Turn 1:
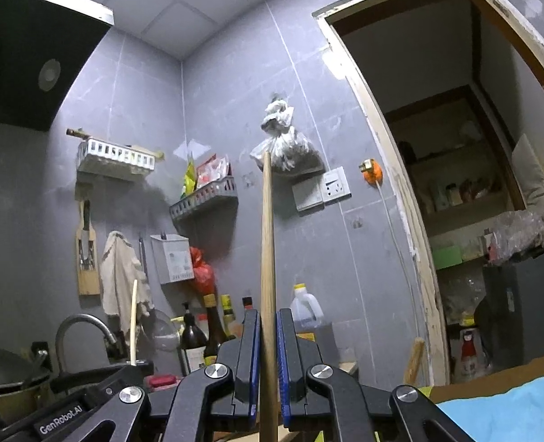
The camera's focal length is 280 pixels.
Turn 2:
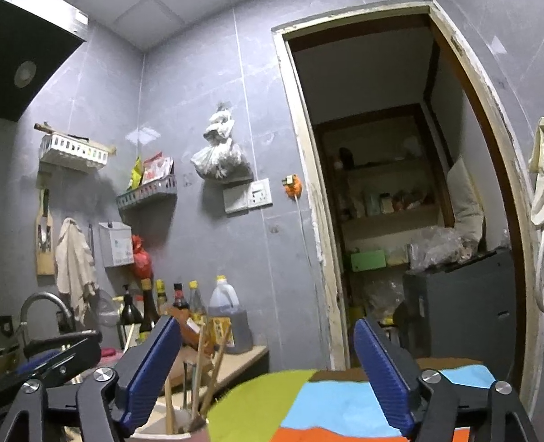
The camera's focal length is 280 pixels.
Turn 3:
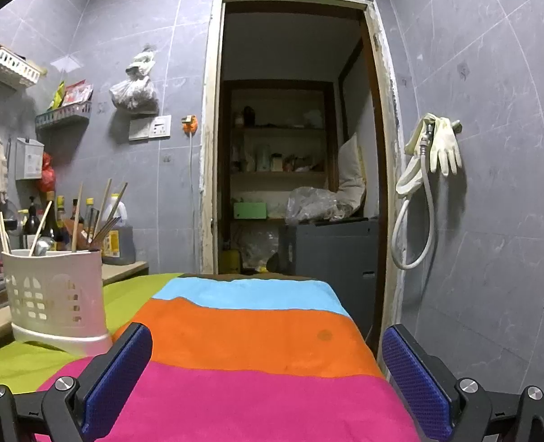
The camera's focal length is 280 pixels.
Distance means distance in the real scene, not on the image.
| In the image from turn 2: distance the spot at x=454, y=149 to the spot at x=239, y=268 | 1576 mm |
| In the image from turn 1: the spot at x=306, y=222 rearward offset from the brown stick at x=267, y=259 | 659 mm |
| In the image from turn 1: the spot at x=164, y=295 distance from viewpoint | 856 mm |
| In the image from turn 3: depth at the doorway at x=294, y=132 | 2276 mm |
